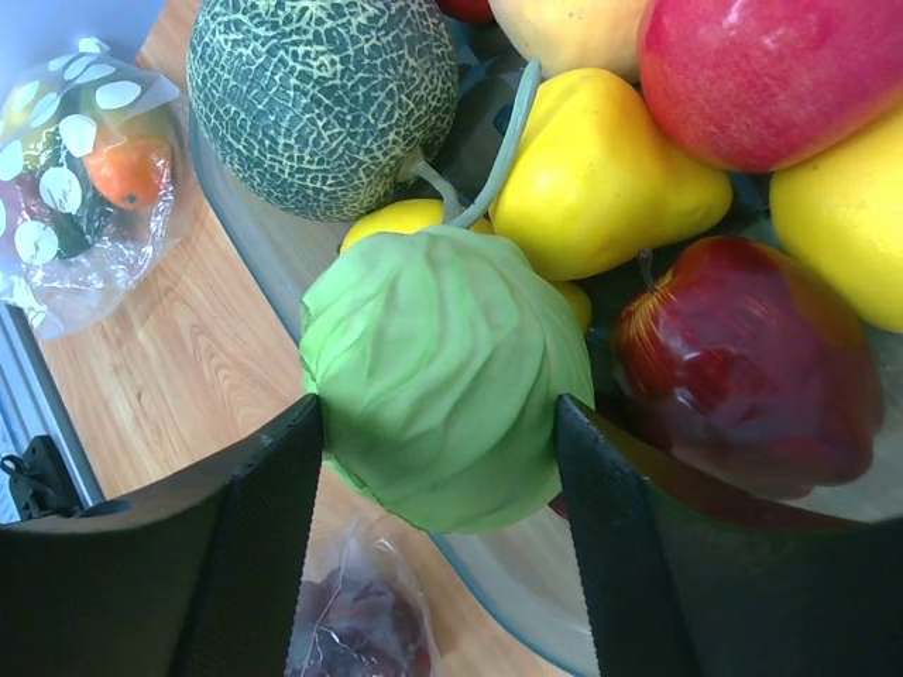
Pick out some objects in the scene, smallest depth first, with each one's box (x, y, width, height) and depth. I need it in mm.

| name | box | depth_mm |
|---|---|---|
| dark red apple | [638, 0, 265, 173] | 154 |
| dark red apple | [612, 237, 273, 262] | 160 |
| yellow lemon | [770, 104, 133, 229] | 163 |
| yellow lemon | [490, 68, 242, 213] | 177 |
| green netted melon | [188, 0, 271, 221] | 203 |
| yellow lemon | [550, 281, 43, 52] | 215 |
| yellow lemon | [340, 199, 152, 55] | 243 |
| clear plastic container | [190, 31, 713, 643] | 257 |
| clear bag of grapes | [285, 516, 157, 161] | 276 |
| polka dot plastic bag | [0, 39, 190, 301] | 354 |
| yellow lemon | [0, 80, 62, 92] | 402 |

